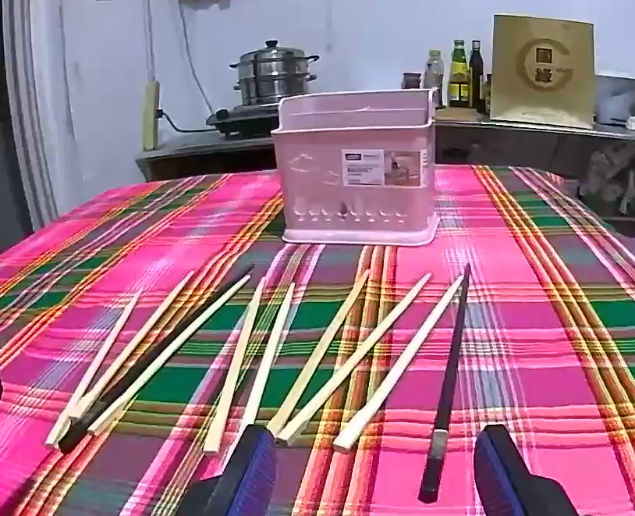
**Question:** Measured from the camera, is point (494, 278) farther than point (348, 223)? True or false?
**Answer:** false

**Question:** Say how far point (383, 236) is from point (348, 223).
**Answer:** It comes to 3.6cm.

**Question:** Straight-line distance, point (494, 278) to point (580, 246)?
**Answer:** About 11.6cm apart.

**Question:** depth check: point (98, 495) beyond point (383, 236)? True or false?
**Answer:** false

**Question:** Report the depth value at point (580, 246).
**Answer:** That's 39.3cm.

**Question:** What distance is there between point (98, 495) and point (186, 263)?
**Answer:** Somewhere around 27.8cm.

